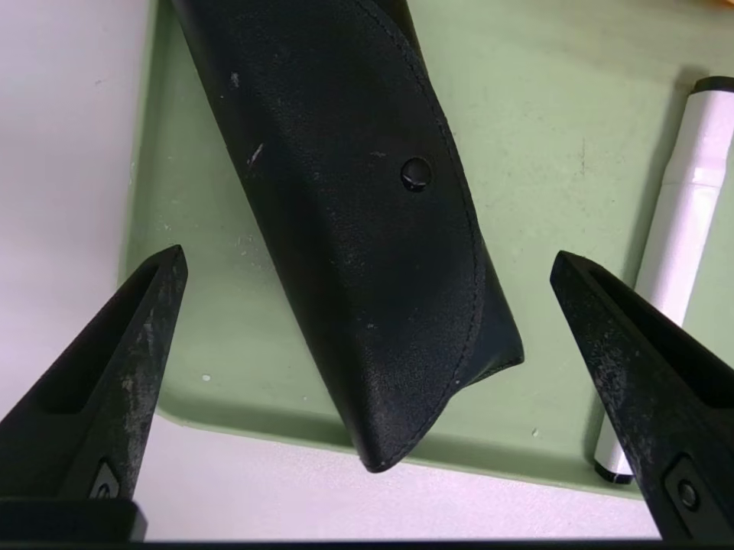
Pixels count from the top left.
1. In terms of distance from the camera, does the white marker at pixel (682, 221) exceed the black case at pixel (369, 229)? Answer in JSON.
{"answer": true}
